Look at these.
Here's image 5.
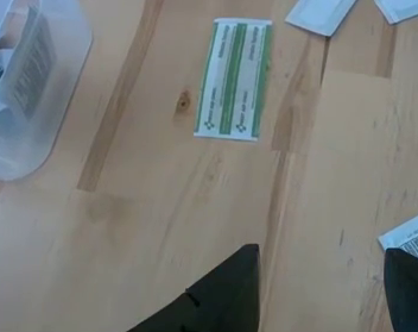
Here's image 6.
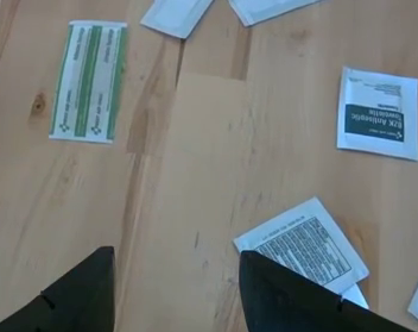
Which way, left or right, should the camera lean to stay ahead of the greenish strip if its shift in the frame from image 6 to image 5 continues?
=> Right
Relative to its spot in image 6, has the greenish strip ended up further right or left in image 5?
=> Right
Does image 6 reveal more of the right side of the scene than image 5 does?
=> Yes
